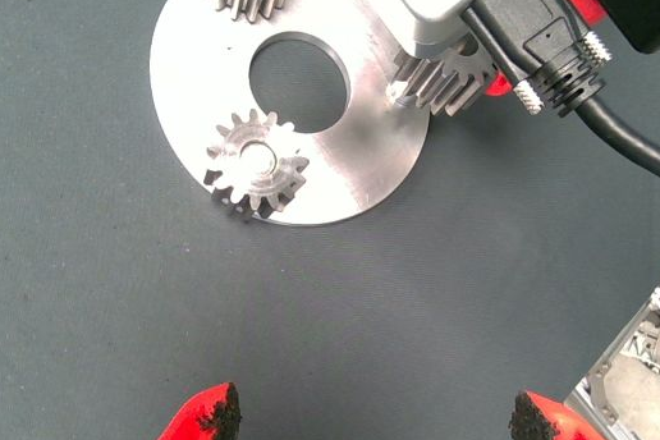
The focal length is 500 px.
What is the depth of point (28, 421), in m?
0.200
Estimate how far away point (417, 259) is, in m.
0.257
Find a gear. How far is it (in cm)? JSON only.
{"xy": [255, 168], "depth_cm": 20.7}
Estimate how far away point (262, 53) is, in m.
0.240
